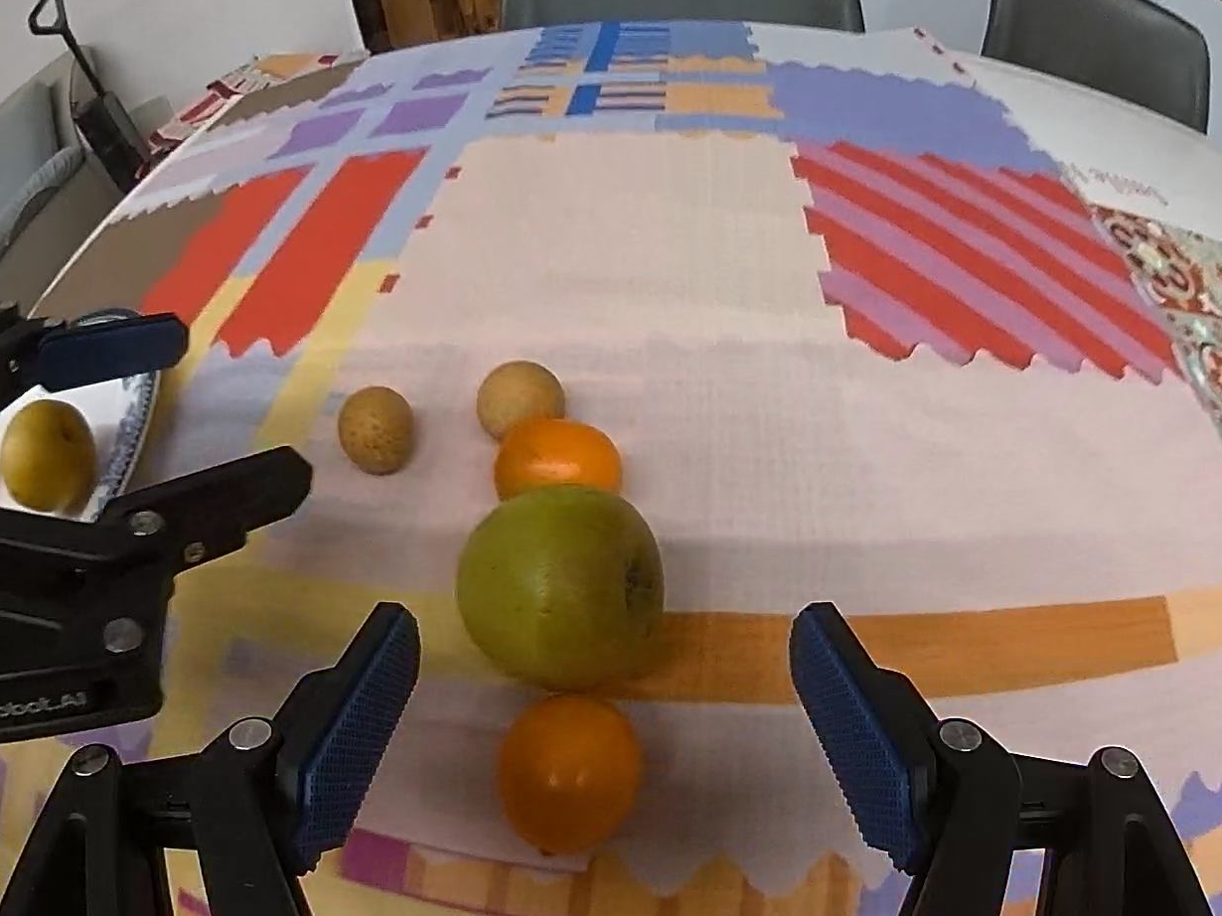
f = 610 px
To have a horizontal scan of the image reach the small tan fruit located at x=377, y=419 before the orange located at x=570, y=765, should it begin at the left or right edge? left
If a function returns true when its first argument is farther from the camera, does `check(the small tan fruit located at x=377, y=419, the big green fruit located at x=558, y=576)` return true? yes
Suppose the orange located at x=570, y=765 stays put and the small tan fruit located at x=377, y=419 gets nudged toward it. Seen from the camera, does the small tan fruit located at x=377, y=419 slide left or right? right
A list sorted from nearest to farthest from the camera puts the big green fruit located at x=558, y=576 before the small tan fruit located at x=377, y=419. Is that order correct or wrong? correct
